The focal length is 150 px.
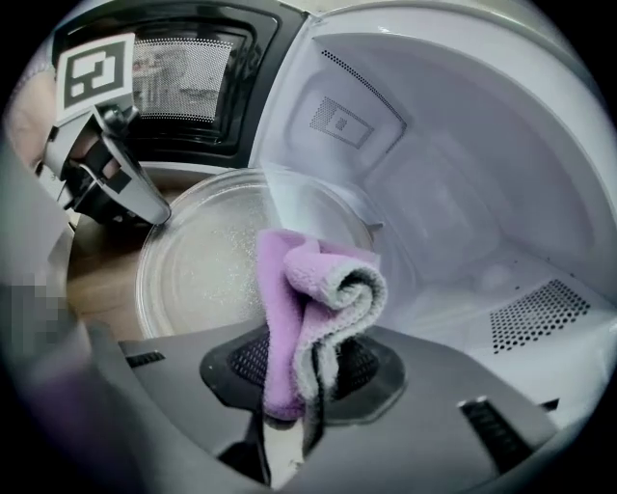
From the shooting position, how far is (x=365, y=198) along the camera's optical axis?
0.320 meters

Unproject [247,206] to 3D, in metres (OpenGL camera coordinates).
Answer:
(-0.075, 0.047, -0.166)

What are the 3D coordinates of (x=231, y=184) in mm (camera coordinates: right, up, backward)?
(-95, 75, -161)

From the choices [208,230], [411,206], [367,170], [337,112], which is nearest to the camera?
[208,230]

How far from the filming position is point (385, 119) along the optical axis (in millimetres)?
206

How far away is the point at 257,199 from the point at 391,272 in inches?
9.59

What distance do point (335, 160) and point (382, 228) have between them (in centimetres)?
16.8

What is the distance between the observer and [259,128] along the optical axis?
0.541 feet

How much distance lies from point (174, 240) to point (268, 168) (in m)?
0.156

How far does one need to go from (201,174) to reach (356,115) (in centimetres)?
28.6

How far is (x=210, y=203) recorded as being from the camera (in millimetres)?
152

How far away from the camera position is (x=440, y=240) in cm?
22.0

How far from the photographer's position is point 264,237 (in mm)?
118

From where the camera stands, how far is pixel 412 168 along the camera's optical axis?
0.248 metres

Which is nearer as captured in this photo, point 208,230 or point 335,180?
point 208,230

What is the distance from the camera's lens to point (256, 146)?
18.6cm

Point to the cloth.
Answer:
(308, 289)

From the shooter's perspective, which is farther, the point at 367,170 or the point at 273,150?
the point at 367,170
